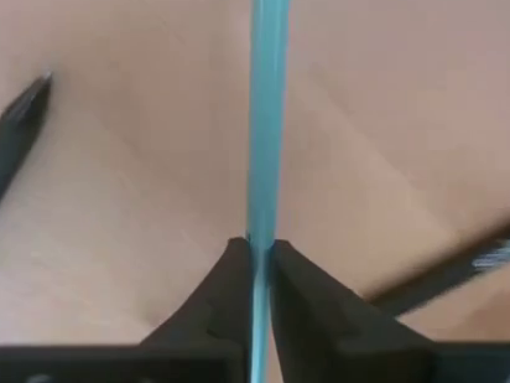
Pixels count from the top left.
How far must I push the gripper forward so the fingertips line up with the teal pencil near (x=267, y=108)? approximately 0.020 m
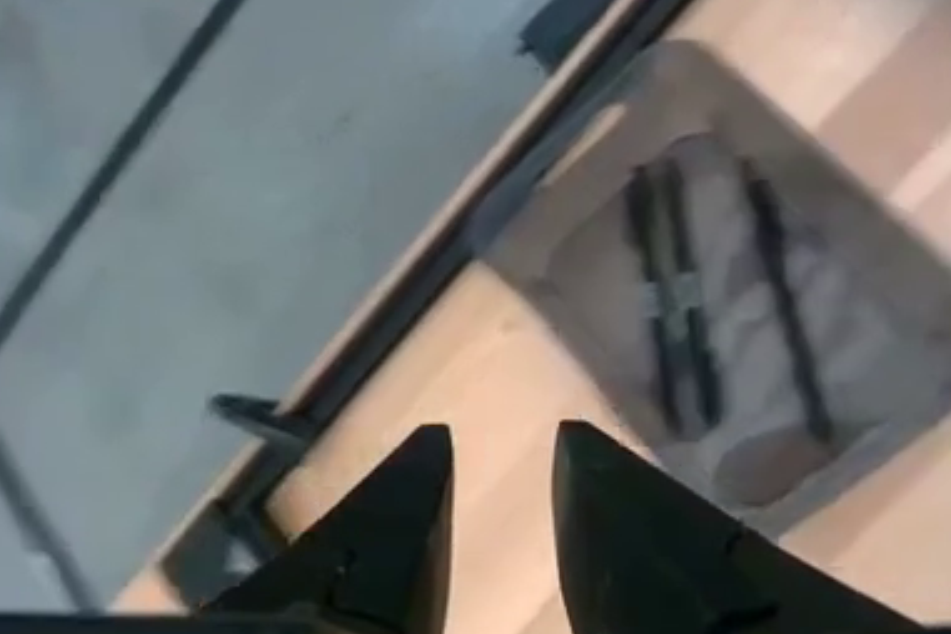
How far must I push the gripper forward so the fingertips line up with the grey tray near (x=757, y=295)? approximately 0.289 m
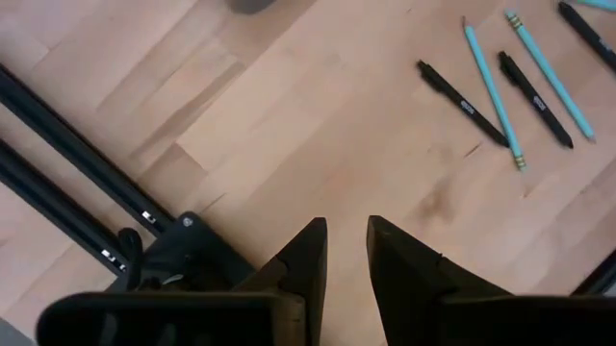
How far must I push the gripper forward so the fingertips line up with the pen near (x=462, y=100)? approximately 0.250 m
